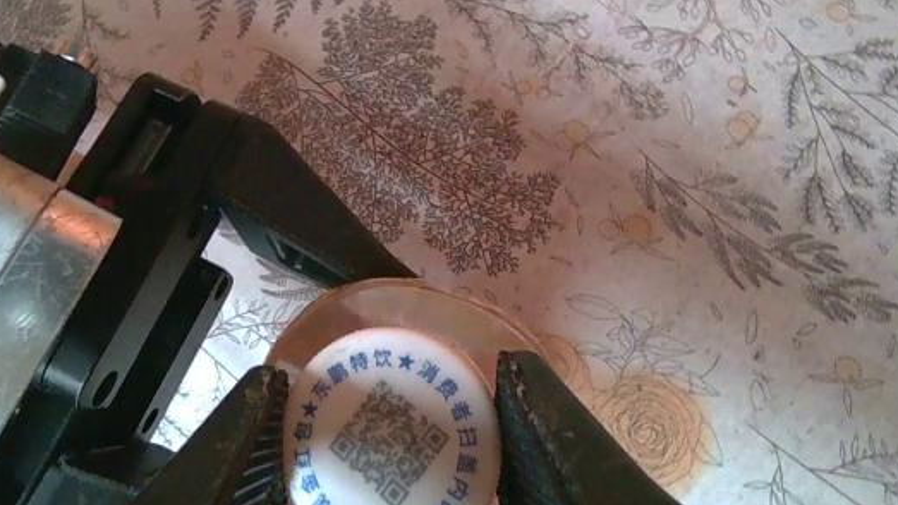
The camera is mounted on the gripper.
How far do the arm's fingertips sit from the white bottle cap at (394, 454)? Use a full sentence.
From the fingertips, the distance to the white bottle cap at (394, 454) comes to 0.012 m.
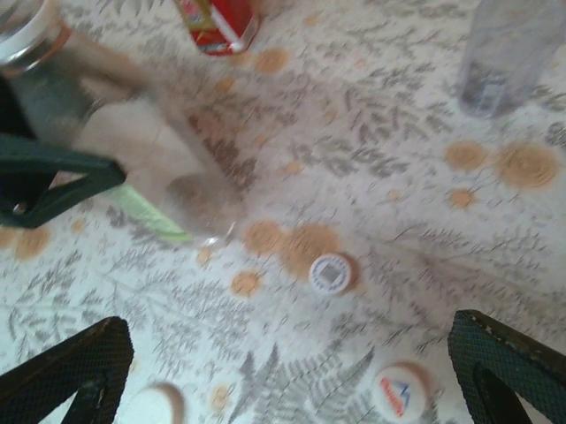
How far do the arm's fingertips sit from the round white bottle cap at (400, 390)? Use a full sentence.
From the fingertips, the distance to the round white bottle cap at (400, 390) comes to 0.145 m.
